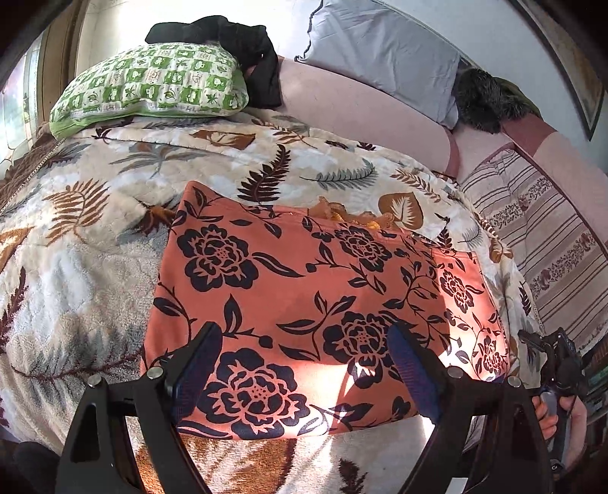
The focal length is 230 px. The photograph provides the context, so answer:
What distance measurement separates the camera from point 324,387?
0.16 metres

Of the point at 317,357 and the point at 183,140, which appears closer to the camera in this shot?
the point at 317,357

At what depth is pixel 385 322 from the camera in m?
0.22

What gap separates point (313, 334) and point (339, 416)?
2.85 inches

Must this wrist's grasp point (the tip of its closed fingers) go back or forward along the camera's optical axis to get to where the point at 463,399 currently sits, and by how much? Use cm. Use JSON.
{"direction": "back", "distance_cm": 7.9}

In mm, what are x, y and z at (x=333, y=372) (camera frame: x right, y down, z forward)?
(24, 88, 168)

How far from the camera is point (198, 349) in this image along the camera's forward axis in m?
0.08

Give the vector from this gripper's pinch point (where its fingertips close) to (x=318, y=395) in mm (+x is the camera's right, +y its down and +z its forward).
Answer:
(11, 66, 23)

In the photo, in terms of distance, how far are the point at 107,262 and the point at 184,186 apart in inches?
6.39

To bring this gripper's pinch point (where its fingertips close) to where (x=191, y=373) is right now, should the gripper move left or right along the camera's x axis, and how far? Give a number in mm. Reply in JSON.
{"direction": "left", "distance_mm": 41}

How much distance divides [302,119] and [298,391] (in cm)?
62.1

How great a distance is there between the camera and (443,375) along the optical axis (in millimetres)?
65

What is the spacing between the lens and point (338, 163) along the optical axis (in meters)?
0.48

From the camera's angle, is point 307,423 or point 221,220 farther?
point 221,220

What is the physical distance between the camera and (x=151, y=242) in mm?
217

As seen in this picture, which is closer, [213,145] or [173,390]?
[173,390]

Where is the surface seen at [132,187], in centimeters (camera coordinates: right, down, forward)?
(-24.2, -10.4, 25.4)

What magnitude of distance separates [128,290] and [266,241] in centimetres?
15.1

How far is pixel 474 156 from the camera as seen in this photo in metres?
0.67

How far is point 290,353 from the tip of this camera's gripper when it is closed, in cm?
5.5

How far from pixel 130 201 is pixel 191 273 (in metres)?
0.16

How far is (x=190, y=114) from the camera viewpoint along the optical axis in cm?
39.8

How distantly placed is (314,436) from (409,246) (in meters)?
0.29

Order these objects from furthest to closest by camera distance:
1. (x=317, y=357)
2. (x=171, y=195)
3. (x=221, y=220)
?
(x=171, y=195), (x=221, y=220), (x=317, y=357)

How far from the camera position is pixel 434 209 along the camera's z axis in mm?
514

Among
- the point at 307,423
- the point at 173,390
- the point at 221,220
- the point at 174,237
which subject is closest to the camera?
the point at 173,390

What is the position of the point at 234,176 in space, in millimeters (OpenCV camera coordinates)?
(-110, -136, 345)
